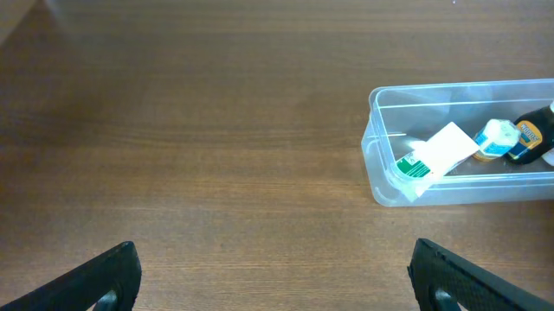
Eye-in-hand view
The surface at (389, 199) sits 35.1 cm from the camera.
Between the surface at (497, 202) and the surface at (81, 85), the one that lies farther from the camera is the surface at (81, 85).
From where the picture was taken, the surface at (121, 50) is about 53.1 cm away.
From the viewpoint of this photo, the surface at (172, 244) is 34.9 cm away.
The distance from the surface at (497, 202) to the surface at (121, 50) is 66.9 cm.
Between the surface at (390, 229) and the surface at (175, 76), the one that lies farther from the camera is the surface at (175, 76).
